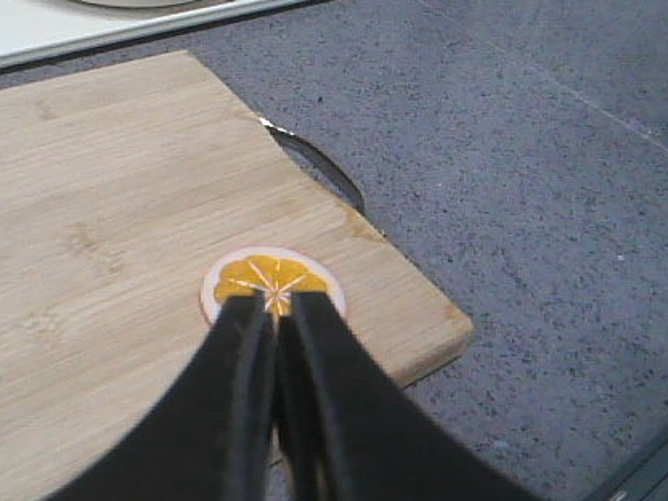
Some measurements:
Find the depth of the surface at (580, 268). Report lengths in inches. Roughly is fine.
15 inches
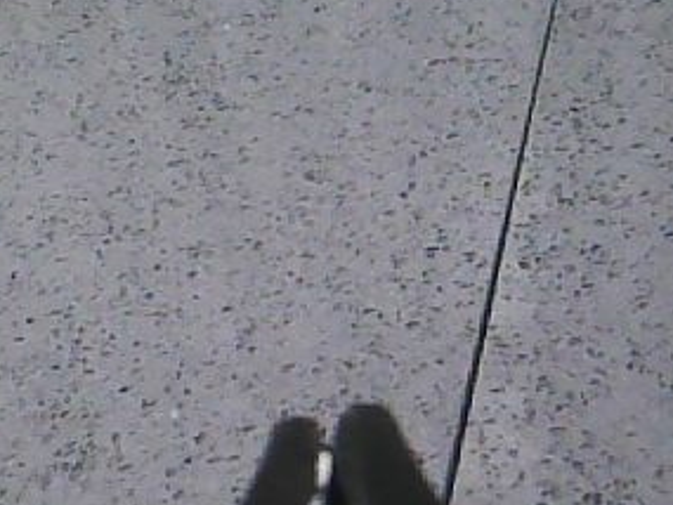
Find the depth of the surface at (213, 213). Report lengths in inches. Roughly is fine.
13 inches
